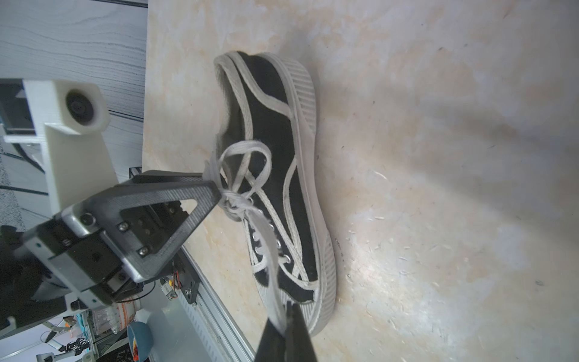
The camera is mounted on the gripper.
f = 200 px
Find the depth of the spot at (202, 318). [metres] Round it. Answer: 0.38 meters.
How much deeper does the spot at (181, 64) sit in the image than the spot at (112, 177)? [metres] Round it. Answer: 0.17 meters.
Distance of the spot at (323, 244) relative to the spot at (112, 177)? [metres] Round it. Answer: 0.18 meters.
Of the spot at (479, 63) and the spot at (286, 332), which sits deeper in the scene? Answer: The spot at (479, 63).
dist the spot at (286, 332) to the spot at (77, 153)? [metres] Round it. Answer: 0.17 meters.
